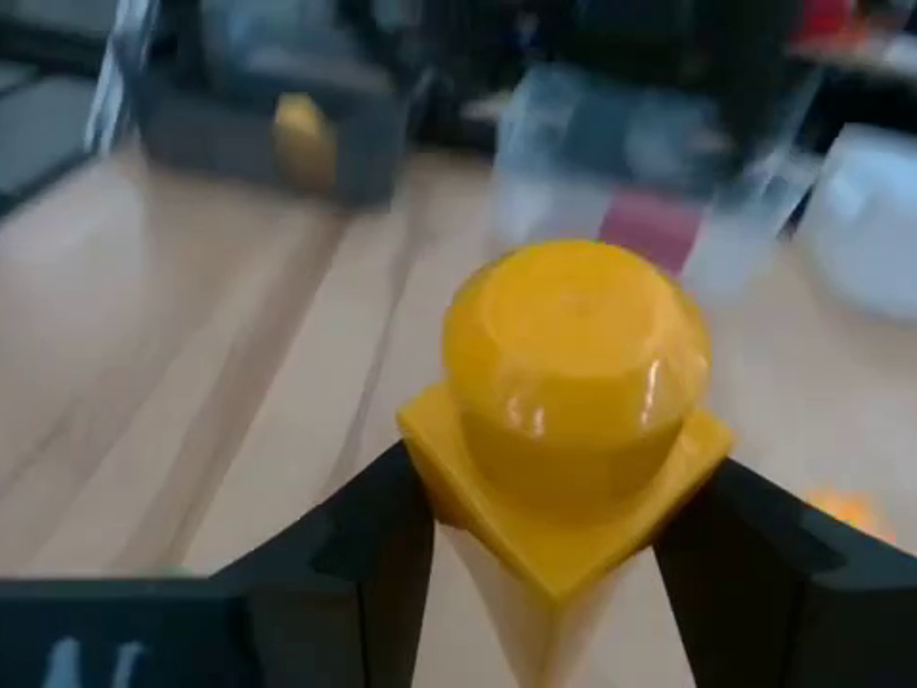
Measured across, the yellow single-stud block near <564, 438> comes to 3.8 cm.
